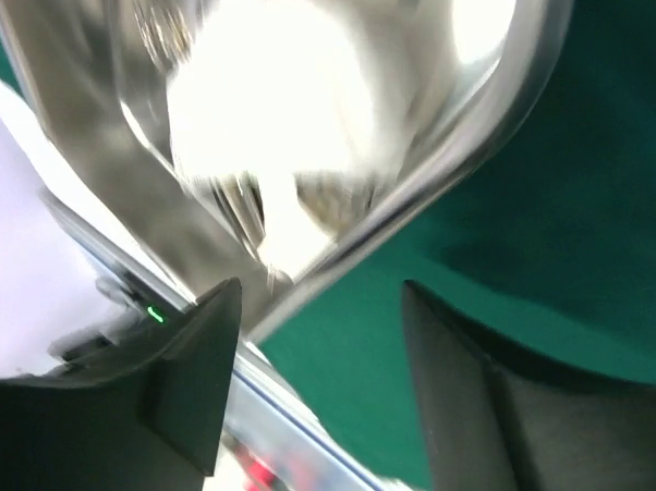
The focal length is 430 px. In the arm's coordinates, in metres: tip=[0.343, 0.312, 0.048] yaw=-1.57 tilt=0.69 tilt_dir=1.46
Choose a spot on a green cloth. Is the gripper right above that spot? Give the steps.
Green cloth: pixel (545, 245)
Where the gripper would land: (375, 234)
Gap right in the image ≈ 0.055 m
Gap up in the image ≈ 0.031 m (measured parallel to the ground, though from here the point appears below the landing spot)
Image right, in the arm's axes = (cos(yaw), sin(yaw)) = (cos(-1.57), sin(-1.57)) = (0.001, -1.000)
Image up, in the arm's axes = (-sin(yaw), cos(yaw)) = (1.000, 0.001)
Move = gap right * image right + gap up * image up = 0.055 * (0.001, -1.000) + 0.031 * (1.000, 0.001) = (0.031, -0.055) m
Target = tip + move = (0.343, 0.312) + (0.031, -0.055) = (0.374, 0.257) m
Length of the move = sqrt(0.031^2 + (-0.055)^2) = 0.063 m
Lined up (within 0.02 m)? 0.063 >= 0.02, so no
